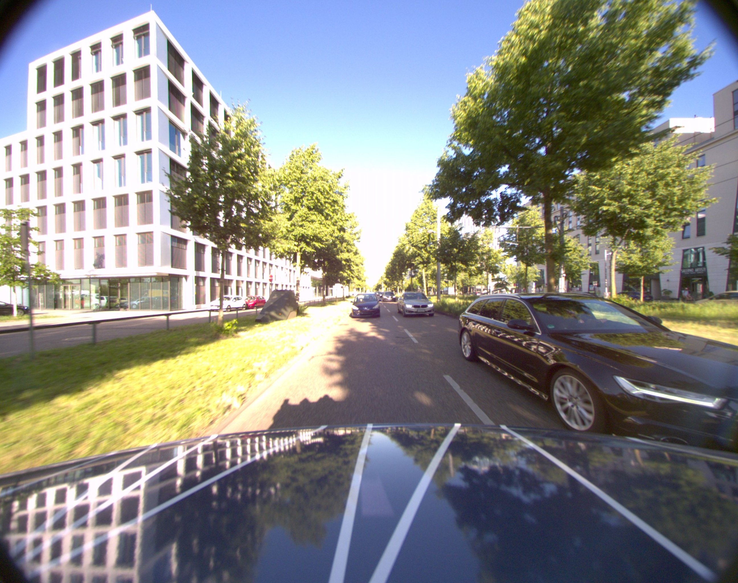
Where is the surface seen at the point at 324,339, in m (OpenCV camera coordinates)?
(-1.67, 1.63, 9.32)

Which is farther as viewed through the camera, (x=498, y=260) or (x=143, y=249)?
(x=498, y=260)

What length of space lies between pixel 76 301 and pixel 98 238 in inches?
391

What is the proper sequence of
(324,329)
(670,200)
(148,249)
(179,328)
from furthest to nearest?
(148,249), (670,200), (179,328), (324,329)

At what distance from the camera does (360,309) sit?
15.2m

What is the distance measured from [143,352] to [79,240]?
27.8 metres

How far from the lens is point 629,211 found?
16.5 meters

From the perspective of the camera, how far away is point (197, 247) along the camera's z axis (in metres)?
26.4

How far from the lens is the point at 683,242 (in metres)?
34.9

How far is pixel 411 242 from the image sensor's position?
28964mm

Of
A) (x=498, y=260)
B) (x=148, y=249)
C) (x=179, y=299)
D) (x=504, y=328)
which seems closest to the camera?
(x=504, y=328)

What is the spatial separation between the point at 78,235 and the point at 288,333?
27704 mm

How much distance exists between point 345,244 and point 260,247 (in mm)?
16246

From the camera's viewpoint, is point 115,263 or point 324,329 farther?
point 115,263

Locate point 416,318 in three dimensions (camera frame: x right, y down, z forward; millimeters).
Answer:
(2711, 1421, 15131)

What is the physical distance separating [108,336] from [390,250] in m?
33.1

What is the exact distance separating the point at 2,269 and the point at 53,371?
2065 cm

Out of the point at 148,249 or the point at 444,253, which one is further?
the point at 148,249

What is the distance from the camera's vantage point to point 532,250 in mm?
28364

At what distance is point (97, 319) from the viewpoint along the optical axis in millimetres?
17816

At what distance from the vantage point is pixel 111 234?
22.4 metres

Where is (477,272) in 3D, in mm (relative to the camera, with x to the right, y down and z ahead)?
(16385, -3397, 39688)

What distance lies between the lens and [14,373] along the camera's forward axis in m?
5.01
